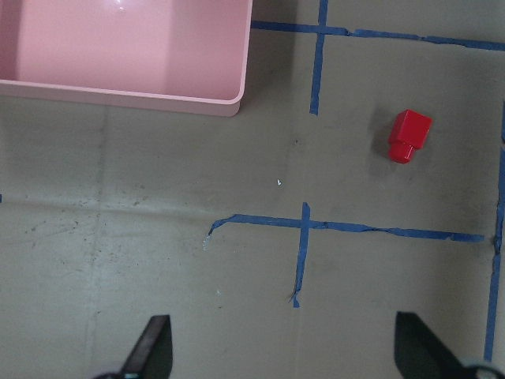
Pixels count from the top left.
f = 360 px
Prompt: For this image, determine the depth of the red block. In centimetres, please. Tell me briefly.
Response: In this image, the depth of the red block is roughly 41.7 cm.

Prompt: From this photo, how wide is the red block in centimetres? Tell me briefly.
Response: The true width of the red block is 3.9 cm.

Prompt: Estimate the actual length of the red block. In centimetres, please. Tell me briefly.
Response: The real-world length of the red block comes to approximately 5.9 cm.

